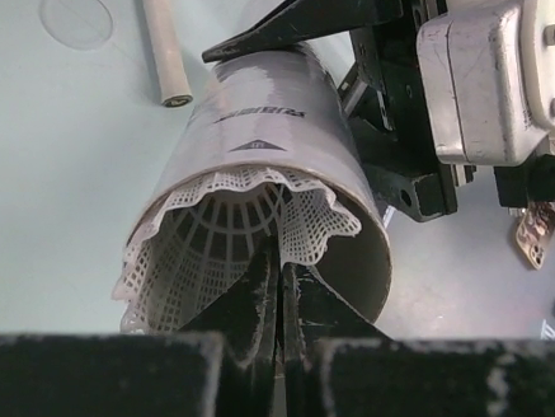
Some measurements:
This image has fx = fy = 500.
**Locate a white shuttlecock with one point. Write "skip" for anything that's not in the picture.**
<210, 246>

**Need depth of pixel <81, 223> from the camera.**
I'd estimate 43.0 cm.

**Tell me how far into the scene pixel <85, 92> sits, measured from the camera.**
45.7 cm or so.

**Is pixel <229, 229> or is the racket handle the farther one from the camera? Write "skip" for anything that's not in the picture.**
That would be the racket handle.

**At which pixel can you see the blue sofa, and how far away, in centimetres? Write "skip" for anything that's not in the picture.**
skip

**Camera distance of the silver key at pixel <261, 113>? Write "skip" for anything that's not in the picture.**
skip

